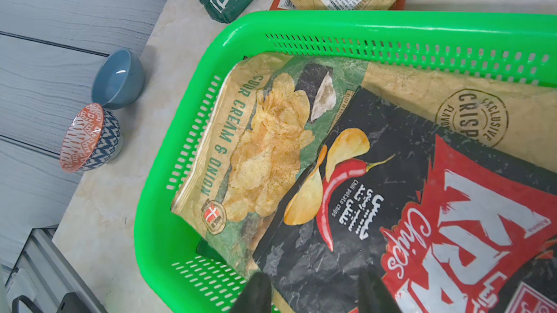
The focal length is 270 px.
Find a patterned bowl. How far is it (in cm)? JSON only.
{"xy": [88, 124], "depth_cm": 49.5}
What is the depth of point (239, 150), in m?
0.258
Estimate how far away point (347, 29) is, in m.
0.234
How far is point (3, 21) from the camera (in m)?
0.458
